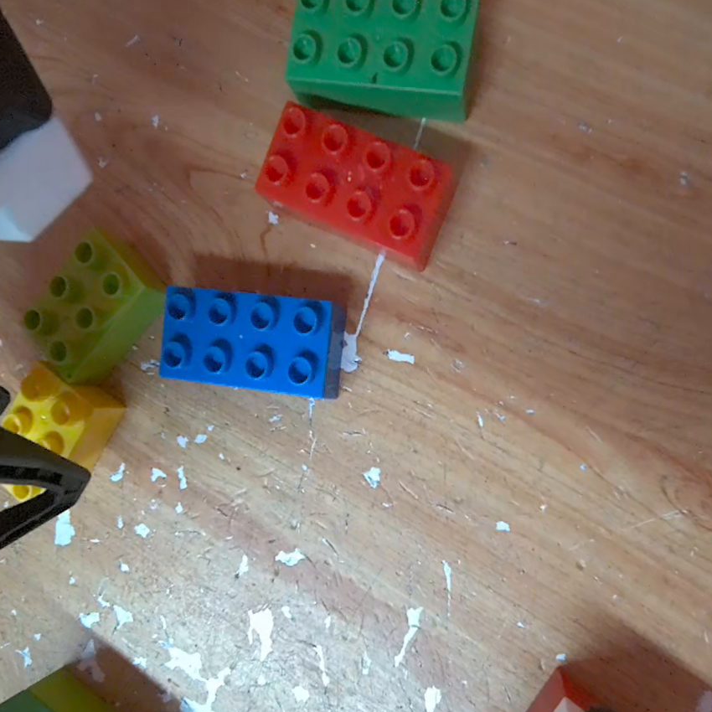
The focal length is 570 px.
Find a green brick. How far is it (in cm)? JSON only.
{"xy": [382, 44], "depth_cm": 19.2}
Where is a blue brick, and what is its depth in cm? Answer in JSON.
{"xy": [243, 341], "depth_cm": 20.5}
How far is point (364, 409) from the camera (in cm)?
21.7
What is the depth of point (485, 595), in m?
0.21
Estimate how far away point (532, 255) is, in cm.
20.3
